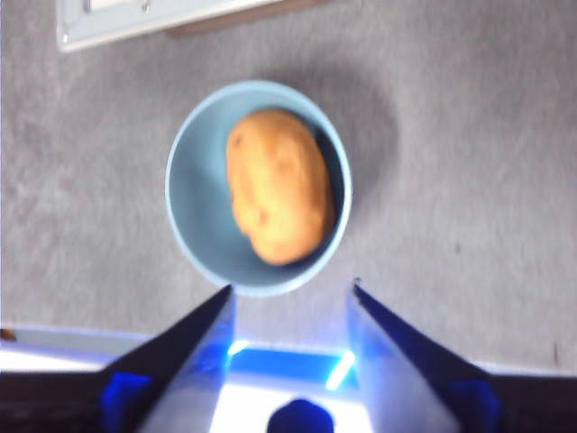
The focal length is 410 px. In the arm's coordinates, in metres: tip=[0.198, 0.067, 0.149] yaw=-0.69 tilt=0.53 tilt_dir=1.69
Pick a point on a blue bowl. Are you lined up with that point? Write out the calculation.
Blue bowl: at (194, 225)
Going straight down, the gripper lands at: (295, 293)
Offset right in the image ≈ -0.110 m
Offset up in the image ≈ 0.016 m
Image right, in the arm's axes = (cos(yaw), sin(yaw)) = (cos(-0.69), sin(-0.69)) = (0.771, -0.637)
Image up, in the arm's axes = (-sin(yaw), cos(yaw)) = (0.637, 0.771)
Move = offset right × image right + offset up × image up = -0.110 × (0.771, -0.637) + 0.016 × (0.637, 0.771) = (-0.075, 0.082) m
Target = tip + move = (0.198, 0.067) + (-0.075, 0.082) = (0.123, 0.149) m
Distance to move = √((-0.075)² + 0.082²) = 0.111 m
Lined up (within 0.02 m)? 0.111 ≥ 0.02, so no
